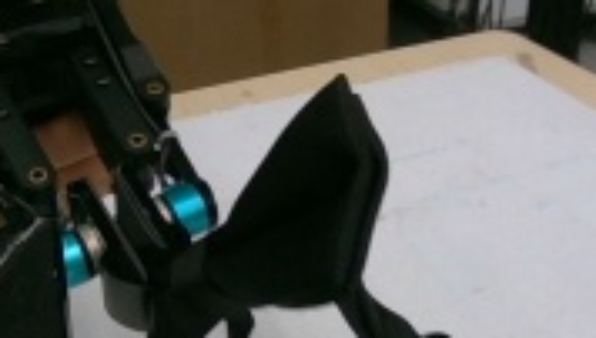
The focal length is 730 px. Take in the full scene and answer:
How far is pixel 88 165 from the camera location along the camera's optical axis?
0.24m

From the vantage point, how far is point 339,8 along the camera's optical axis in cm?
207.6

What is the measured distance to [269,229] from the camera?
14.3 centimetres

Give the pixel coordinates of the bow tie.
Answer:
[296,219]

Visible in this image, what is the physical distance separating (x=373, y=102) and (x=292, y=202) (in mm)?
467

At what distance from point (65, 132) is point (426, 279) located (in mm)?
230

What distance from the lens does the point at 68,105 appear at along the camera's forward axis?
23.3cm

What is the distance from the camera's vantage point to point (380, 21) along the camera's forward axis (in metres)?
2.14

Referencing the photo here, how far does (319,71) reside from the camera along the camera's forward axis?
692 millimetres

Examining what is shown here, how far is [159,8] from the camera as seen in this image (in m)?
1.90

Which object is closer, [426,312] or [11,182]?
[11,182]

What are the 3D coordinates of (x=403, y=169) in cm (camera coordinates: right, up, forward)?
(7.1, -0.1, 50.3)

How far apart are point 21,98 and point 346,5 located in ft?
6.29

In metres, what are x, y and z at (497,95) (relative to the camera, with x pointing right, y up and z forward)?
(0.159, 0.058, 0.597)

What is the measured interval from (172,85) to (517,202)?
5.342 ft

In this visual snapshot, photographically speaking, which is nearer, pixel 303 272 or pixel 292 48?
pixel 303 272

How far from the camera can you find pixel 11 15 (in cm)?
22.0

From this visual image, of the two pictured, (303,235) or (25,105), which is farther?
(25,105)
